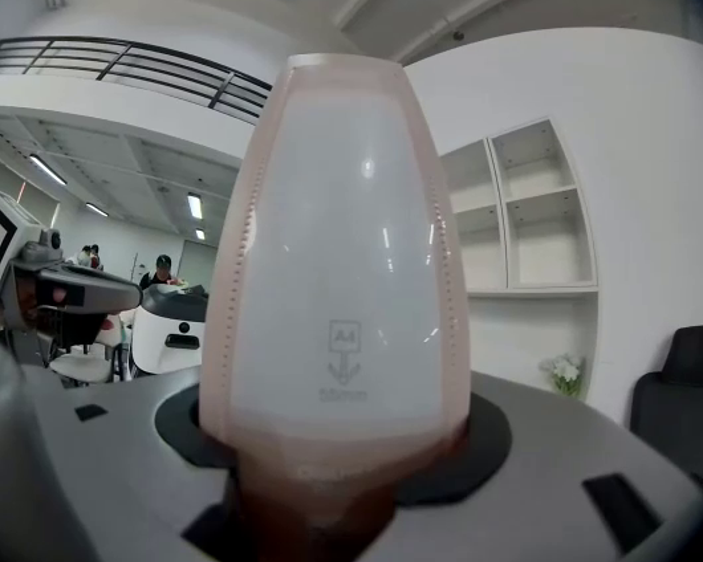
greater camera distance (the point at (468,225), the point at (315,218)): point at (468,225)
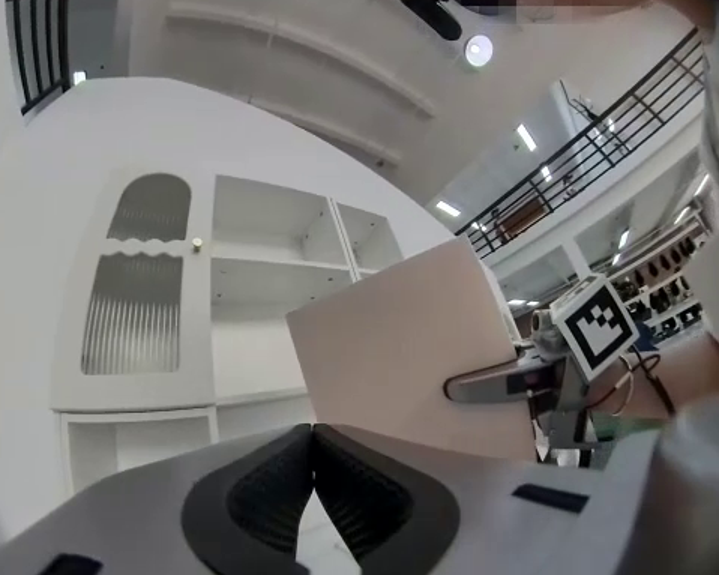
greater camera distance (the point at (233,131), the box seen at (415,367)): point at (233,131)
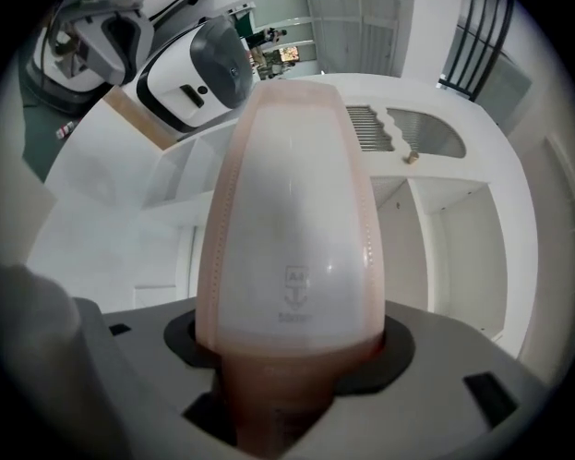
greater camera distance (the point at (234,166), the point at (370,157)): point at (370,157)
